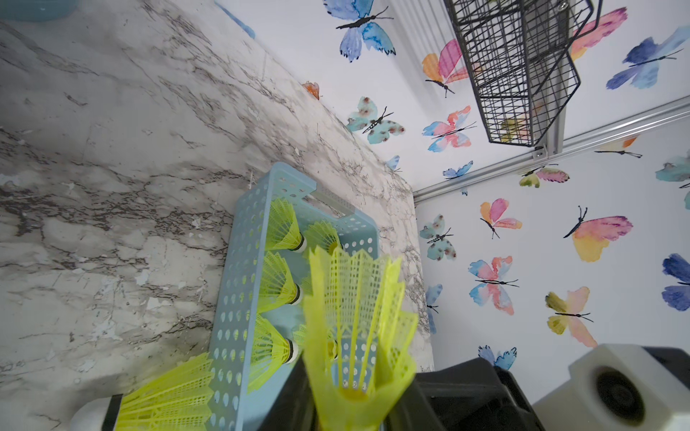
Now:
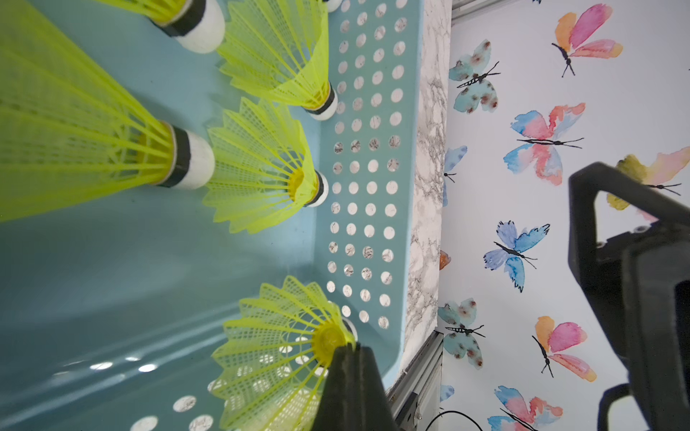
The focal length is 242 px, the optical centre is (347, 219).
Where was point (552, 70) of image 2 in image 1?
[484, 234]
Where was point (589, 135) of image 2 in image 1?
[522, 278]
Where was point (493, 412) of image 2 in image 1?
out of view
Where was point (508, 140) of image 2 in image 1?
[469, 280]
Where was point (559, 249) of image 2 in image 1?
[529, 370]
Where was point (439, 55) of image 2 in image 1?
[408, 231]
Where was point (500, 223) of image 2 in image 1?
[480, 348]
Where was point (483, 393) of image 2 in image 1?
out of view
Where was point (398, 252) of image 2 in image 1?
hidden
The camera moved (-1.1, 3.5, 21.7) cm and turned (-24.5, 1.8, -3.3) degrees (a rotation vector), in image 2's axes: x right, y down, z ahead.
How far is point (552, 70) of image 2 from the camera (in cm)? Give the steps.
Match in image 1: (484, 234)
Lens distortion: small, but non-square pixels can throw off triangulation
Depth ≈ 48.4 cm
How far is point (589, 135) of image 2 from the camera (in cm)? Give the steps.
Match in image 1: (522, 278)
Lens distortion: small
With the camera's turn undone = (522, 278) rotated by (24.5, -1.8, 3.3) degrees = (507, 182)
Parallax in x = 507 − 589 = -82 px
Pixels from centre = 507 − 347 = 160 px
Depth = (focal length × move right − pixels from centre × move ahead) ÷ parallax = (242 × (-1.1) − 160 × 21.7) ÷ (-82) = (-266.2 − 3472) ÷ (-82) = -3738.2 ÷ (-82) = 45.6 cm
